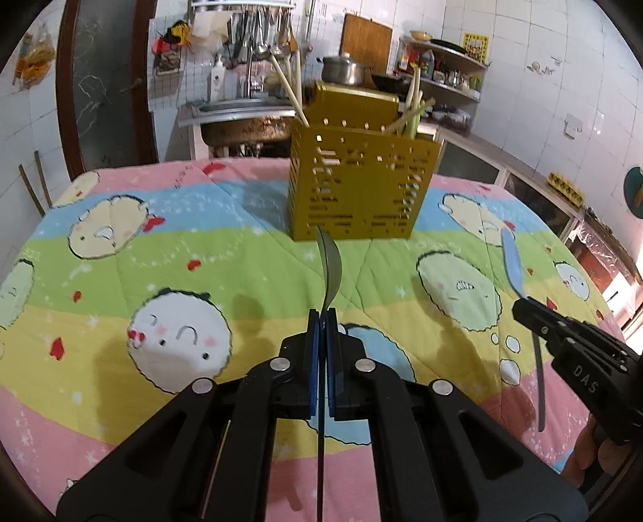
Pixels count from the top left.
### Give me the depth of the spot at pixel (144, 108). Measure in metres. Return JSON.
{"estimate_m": 0.954}

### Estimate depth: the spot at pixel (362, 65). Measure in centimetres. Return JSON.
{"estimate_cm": 104.9}

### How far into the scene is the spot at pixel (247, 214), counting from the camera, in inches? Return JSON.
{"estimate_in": 11.5}

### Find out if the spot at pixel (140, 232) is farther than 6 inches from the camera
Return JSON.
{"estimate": true}

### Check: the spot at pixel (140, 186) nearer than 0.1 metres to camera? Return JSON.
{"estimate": false}

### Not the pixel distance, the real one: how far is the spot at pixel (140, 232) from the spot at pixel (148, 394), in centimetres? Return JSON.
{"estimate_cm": 20.1}

